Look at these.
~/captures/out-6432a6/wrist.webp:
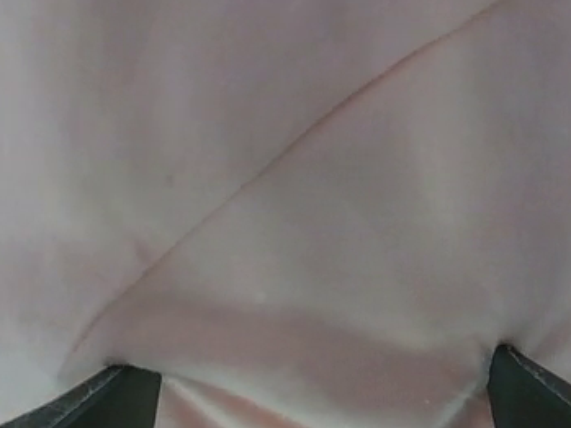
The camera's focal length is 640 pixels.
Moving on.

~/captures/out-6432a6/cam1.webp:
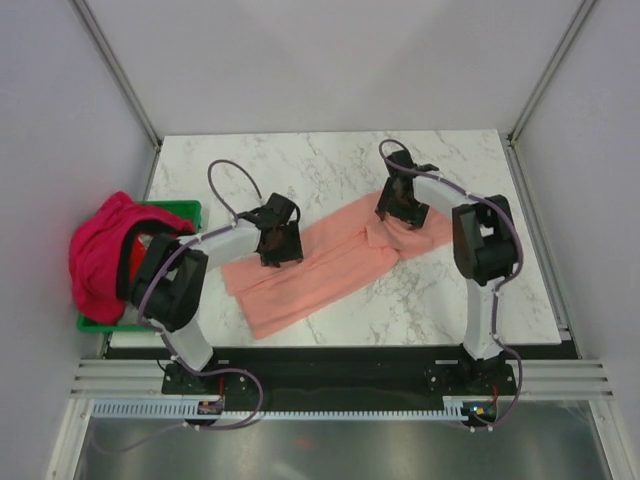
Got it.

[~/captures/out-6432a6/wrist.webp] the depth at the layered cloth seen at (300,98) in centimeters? ~12.0 cm.
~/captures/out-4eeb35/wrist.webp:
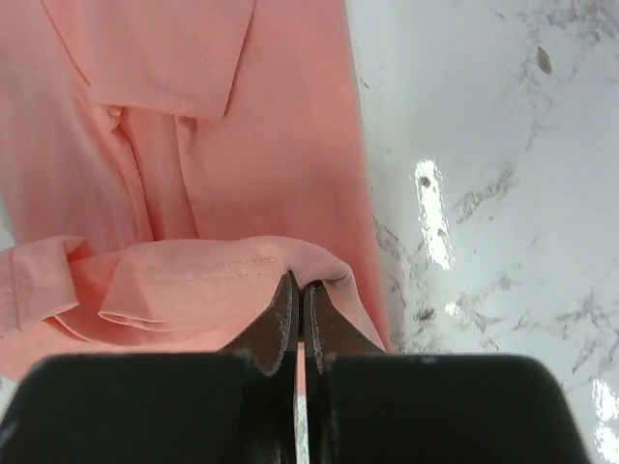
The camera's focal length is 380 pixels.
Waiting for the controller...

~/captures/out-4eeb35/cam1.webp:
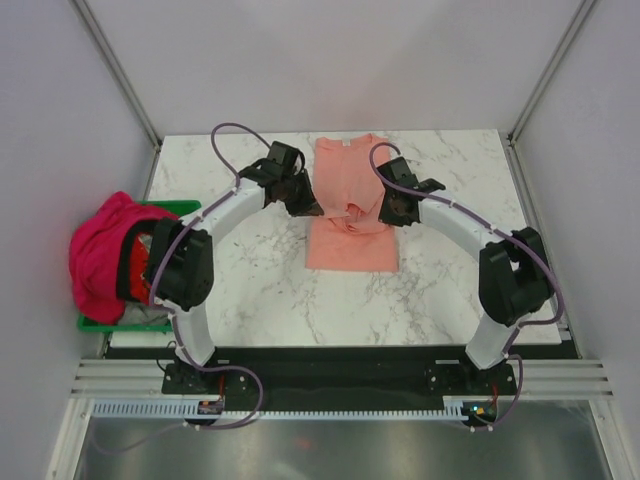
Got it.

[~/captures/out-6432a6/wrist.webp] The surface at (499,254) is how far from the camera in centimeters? ~12.7 cm.
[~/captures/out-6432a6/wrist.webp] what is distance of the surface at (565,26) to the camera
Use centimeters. ~11.2 cm.
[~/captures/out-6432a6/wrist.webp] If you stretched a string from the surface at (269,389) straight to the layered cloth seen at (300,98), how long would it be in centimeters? ~6.4 cm.
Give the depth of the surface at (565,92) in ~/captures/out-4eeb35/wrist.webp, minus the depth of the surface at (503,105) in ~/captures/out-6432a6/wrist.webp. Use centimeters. 7.0 cm.
